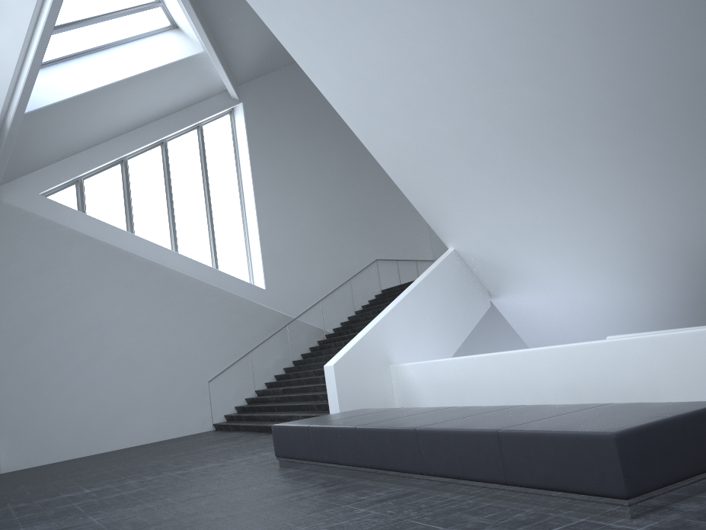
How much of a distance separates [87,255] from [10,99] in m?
4.28

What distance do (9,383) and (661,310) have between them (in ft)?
45.1

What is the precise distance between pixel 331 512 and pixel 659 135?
6.97m

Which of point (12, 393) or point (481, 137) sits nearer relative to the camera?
point (481, 137)

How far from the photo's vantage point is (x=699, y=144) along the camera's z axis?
30.3 feet

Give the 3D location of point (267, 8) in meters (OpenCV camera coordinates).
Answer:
(-1.57, -4.71, 12.34)

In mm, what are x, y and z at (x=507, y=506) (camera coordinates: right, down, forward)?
(1210, 1890, 5316)

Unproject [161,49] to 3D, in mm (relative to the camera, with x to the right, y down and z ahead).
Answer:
(-4862, -5440, 17018)

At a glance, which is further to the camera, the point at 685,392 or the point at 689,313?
the point at 689,313

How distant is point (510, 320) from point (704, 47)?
1219 cm

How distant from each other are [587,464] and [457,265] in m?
12.5

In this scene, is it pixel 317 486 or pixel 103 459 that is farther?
pixel 103 459

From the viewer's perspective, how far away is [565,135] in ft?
35.1

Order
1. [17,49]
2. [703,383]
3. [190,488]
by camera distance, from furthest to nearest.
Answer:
[17,49] → [190,488] → [703,383]

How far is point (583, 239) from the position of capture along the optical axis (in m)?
13.2

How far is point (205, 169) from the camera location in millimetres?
19895

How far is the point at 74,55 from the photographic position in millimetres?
15475

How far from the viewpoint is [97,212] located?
17.3 m

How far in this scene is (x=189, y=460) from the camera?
11.6 metres

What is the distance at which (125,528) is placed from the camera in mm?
6573

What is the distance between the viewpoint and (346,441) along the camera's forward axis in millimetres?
7629

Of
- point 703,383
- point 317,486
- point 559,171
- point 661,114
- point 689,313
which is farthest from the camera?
point 689,313

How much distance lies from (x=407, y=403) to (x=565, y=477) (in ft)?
27.5
